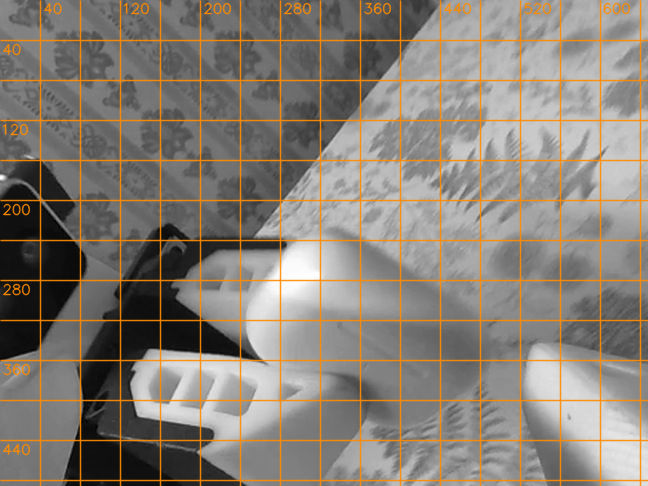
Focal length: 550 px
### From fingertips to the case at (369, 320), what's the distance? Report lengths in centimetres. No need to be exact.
3

